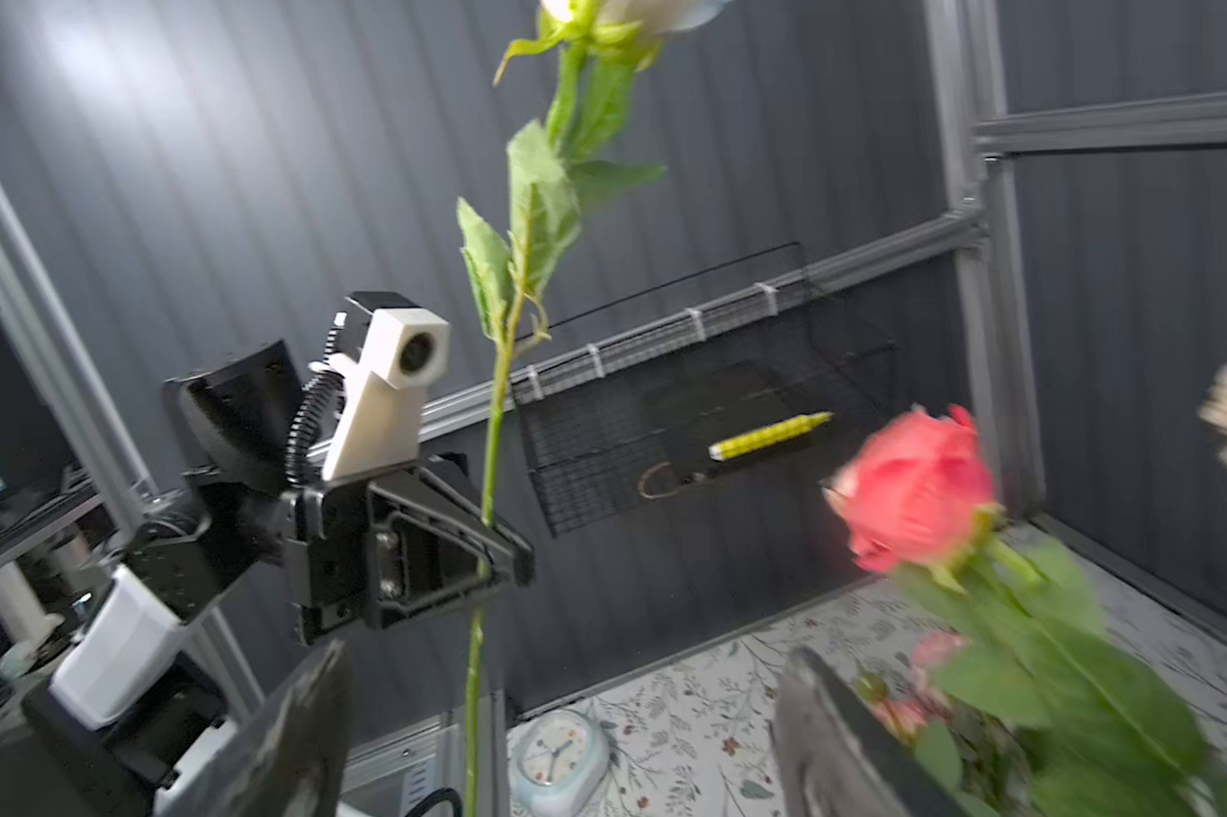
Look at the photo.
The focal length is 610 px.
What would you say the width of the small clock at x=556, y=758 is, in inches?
3.8 in
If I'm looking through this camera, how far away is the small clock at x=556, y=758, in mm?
647 mm
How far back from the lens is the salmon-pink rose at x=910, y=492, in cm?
25.7 cm
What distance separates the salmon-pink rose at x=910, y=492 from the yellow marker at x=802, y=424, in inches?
13.5 in
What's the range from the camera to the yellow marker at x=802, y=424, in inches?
23.2 in
